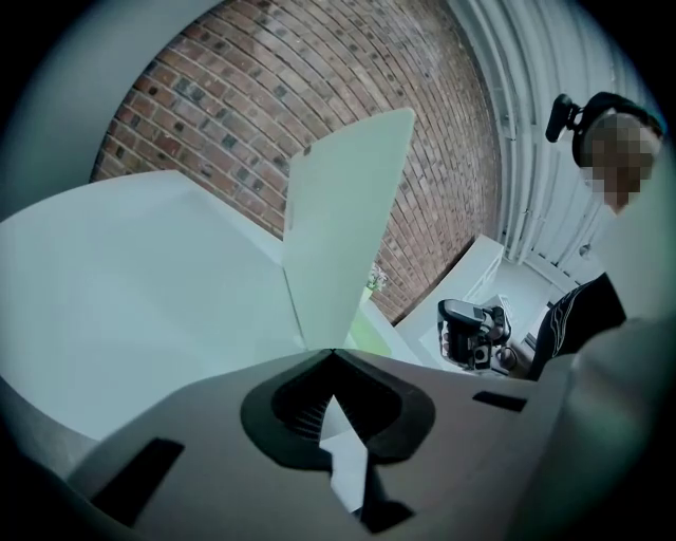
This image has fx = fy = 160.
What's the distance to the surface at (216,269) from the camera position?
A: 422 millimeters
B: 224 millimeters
B
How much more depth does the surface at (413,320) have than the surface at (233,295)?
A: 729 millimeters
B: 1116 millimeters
B
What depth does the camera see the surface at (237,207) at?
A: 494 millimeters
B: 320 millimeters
A
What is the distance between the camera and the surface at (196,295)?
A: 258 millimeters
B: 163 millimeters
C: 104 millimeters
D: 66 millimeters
B
